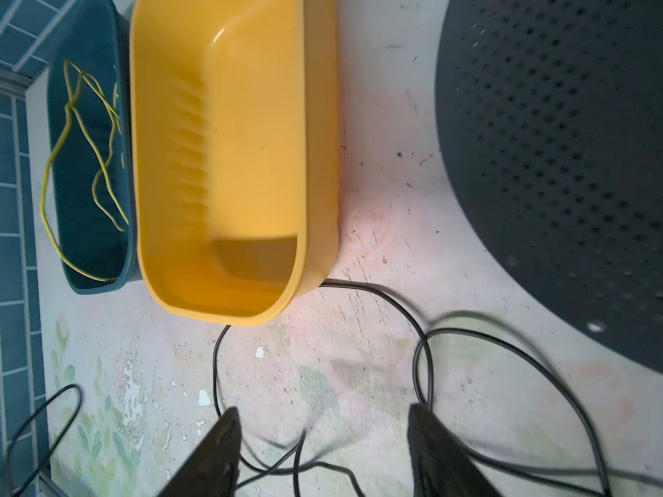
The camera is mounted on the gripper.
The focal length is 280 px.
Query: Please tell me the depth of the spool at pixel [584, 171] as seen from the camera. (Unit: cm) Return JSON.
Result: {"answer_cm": 9.4}
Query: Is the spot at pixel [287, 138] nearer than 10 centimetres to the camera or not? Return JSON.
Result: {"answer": false}
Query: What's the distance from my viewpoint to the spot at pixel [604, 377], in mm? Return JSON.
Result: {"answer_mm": 141}
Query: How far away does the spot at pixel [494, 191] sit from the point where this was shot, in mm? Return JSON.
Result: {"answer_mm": 105}
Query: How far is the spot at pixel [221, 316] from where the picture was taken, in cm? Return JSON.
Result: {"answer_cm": 17.4}
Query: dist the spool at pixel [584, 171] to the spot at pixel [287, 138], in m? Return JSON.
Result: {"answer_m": 0.186}
